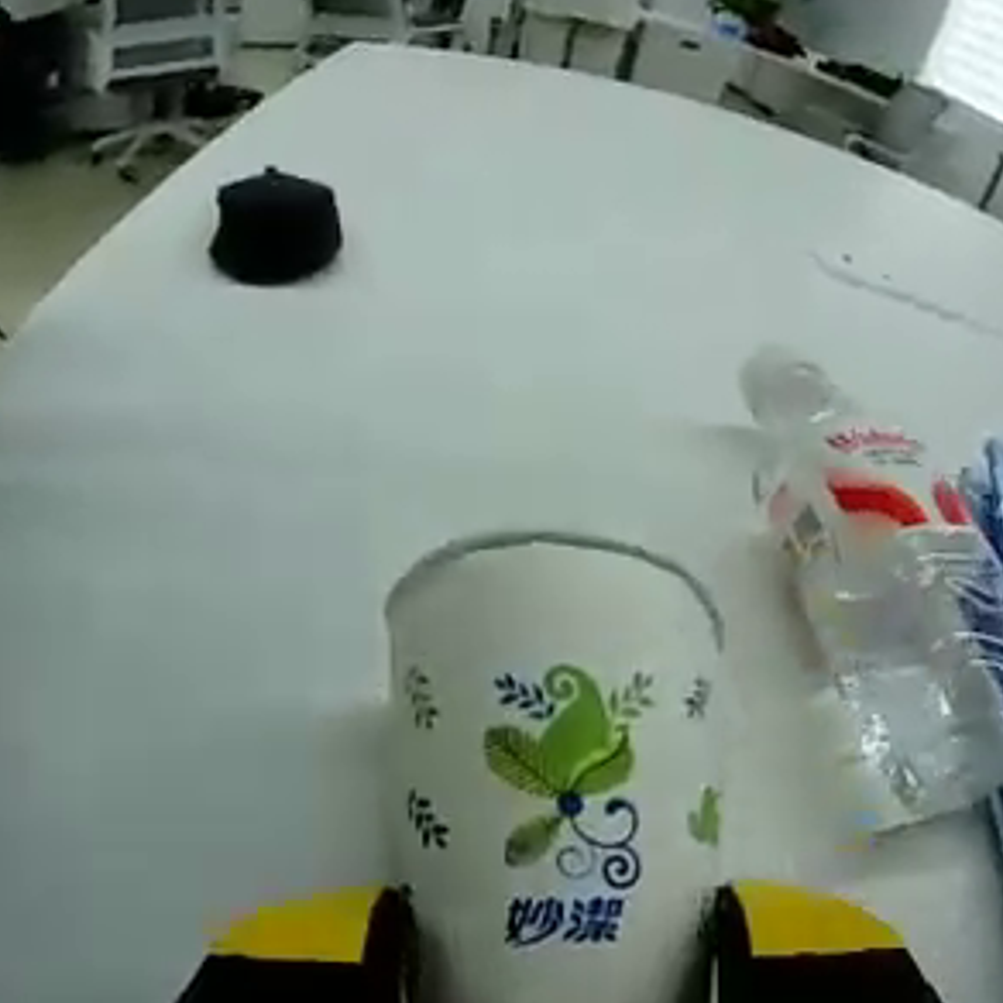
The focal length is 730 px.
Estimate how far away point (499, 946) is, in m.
0.093
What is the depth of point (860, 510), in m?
0.193
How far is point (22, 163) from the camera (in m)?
2.067
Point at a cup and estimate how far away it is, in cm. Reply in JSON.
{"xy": [561, 778], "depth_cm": 10.1}
